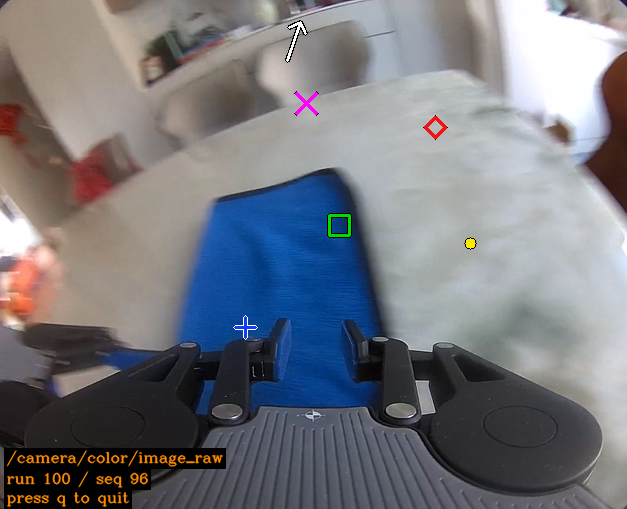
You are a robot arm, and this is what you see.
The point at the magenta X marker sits 23 in from the camera.
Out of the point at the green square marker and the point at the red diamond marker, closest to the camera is the point at the green square marker.
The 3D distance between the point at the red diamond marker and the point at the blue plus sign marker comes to 14 in.
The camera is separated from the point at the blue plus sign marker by 9 in.
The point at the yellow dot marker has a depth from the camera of 9 in.
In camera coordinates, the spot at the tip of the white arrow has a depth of 38 in.
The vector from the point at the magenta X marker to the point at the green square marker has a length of 17 in.
